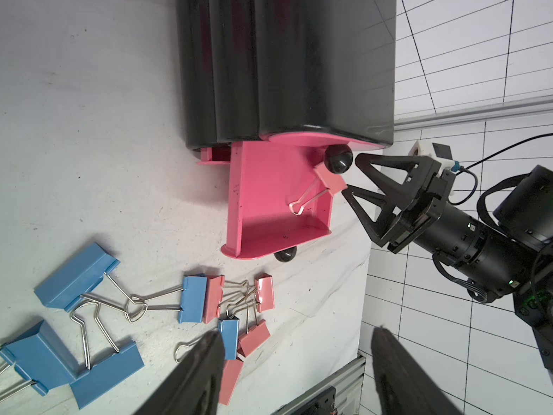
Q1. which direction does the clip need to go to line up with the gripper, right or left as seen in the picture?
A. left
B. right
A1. A

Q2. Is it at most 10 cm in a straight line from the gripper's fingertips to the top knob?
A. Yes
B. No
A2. B

